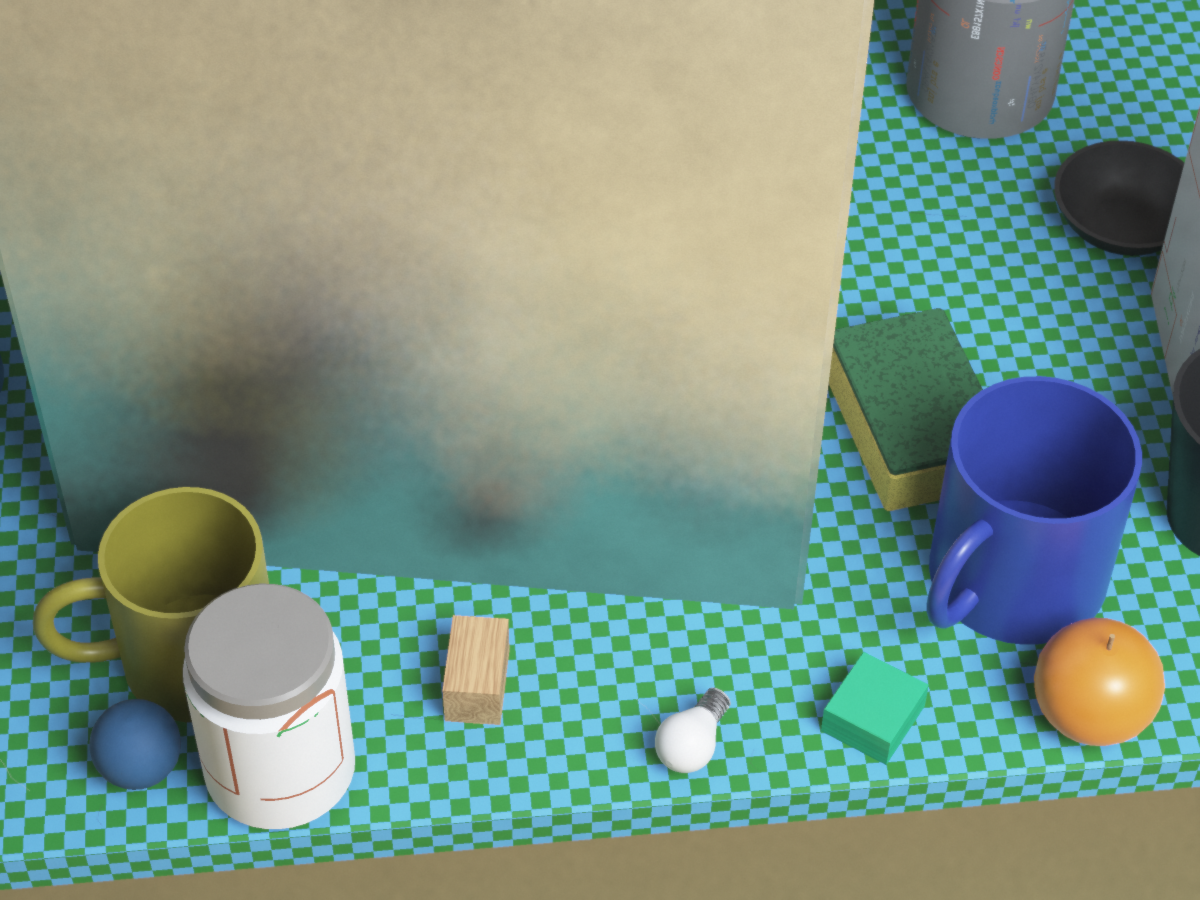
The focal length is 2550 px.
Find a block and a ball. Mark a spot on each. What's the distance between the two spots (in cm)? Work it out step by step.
Block: at (874, 708), depth ≈ 122.7 cm
Ball: at (135, 744), depth ≈ 118.9 cm
Gap across the image ≈ 34.9 cm
Depth gap = 122.7 - 118.9 = 3.8 cm
Distance = √(gap across the image² + depth gap²) = √(34.9² + 3.8²) = 35.1 cm
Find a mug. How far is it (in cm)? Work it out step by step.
Pixel: (163, 574)
Edges: (117, 657), (210, 490)
Size in the image = √((210 - 117)² + (657 - 490)²) = 191 px
Actual size ≈ 9.3 cm
Depth = focal length × actual size / size in the image = 2550 × 9.3 / 191 = 124.2 cm
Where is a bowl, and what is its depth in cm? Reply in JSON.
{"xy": [1119, 195], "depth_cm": 146.8}
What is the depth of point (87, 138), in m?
1.074
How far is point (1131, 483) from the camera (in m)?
1.213
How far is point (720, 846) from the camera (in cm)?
191.8
